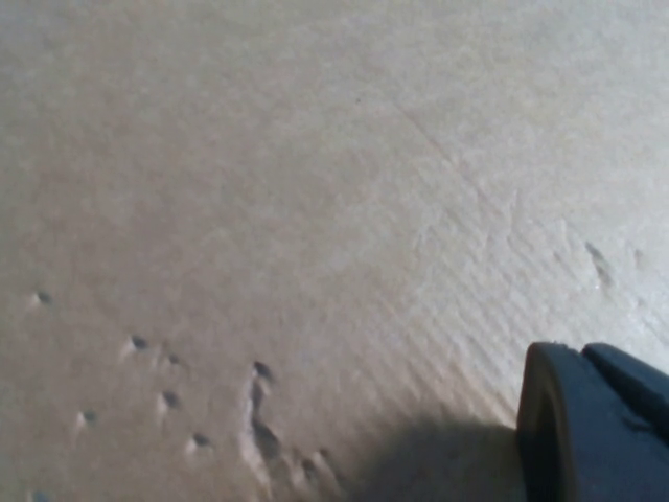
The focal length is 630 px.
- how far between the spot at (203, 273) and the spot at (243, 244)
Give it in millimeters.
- Around 11mm, point to point.
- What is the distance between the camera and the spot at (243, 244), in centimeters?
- Somewhere near 13.1cm.
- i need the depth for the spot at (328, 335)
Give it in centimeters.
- It's 12.5cm away.
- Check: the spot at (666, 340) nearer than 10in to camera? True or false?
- True.
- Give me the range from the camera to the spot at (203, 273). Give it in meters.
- 0.126m or so.
